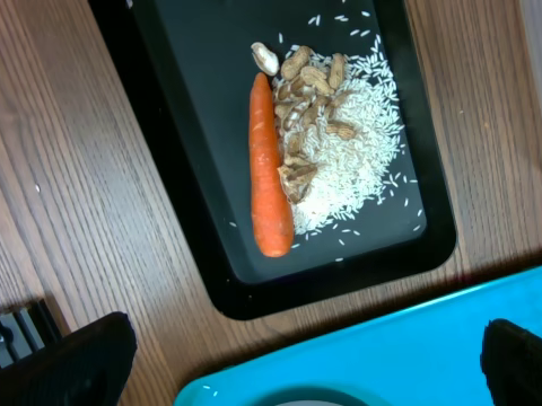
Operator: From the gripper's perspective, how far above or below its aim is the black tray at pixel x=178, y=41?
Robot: up: 6.2 centimeters
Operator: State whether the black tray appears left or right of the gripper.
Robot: left
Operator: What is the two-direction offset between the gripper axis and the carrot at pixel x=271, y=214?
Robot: left: 2.8 centimeters and down: 5.3 centimeters
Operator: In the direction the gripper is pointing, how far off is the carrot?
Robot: 16.6 centimeters
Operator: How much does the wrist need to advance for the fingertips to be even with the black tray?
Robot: 22.1 centimeters
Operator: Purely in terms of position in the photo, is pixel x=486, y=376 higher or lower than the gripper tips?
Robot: lower
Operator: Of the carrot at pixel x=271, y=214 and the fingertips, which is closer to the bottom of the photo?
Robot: the fingertips
